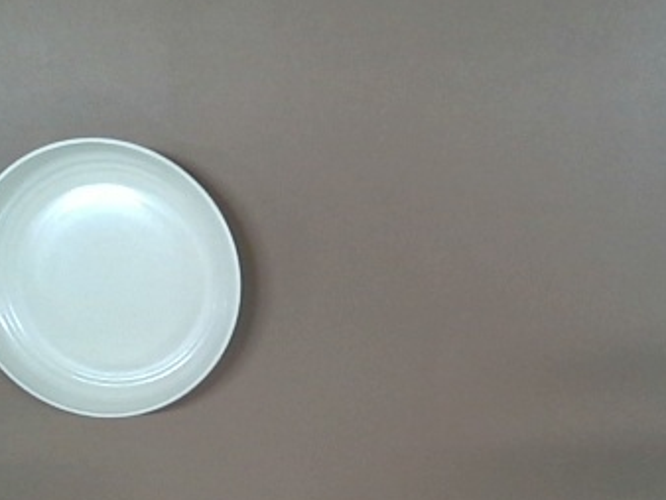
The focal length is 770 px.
Input: What's the distance to pixel (347, 286) from the camera position? Answer in inches. Reply in plain English.
Output: It's 21.9 in away.
Input: What's the depth of pixel (446, 189) in this frame? Answer in inches. Reply in plain English.
Output: It's roughly 21.6 in from the lens.
Input: Say the depth of pixel (517, 77). Answer in inches. Reply in plain English.
Output: About 21.3 in from the camera.
Input: Calculate the distance from pixel (661, 63) to pixel (347, 286). Answer in inches. Reply in plain English.
Output: About 10.4 in apart.
